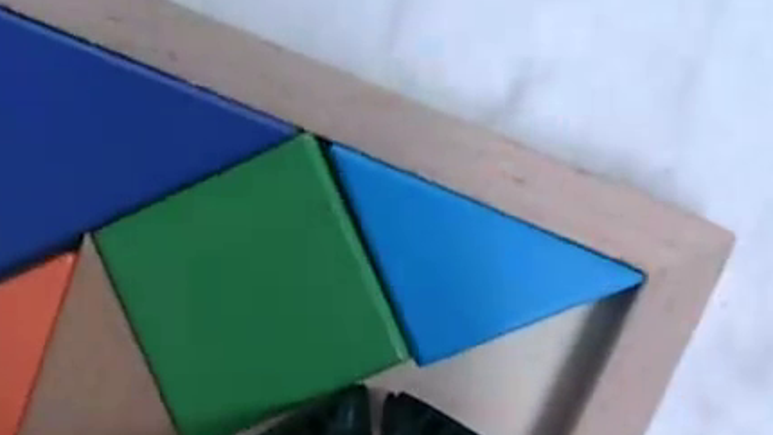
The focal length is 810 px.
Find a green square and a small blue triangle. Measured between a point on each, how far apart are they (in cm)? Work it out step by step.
Green square: pixel (243, 279), depth: about 11.9 cm
Small blue triangle: pixel (471, 274), depth: about 11.8 cm
Offset across the image: about 3.3 cm
Depth offset = 11.9 - 11.8 = 0.1 cm
Distance = sqrt(offset across the image^2 + depth offset^2) = sqrt(3.3^2 + 0.1^2) = 3.3 cm
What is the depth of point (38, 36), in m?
0.118
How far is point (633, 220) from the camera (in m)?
0.120
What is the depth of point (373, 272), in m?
0.119
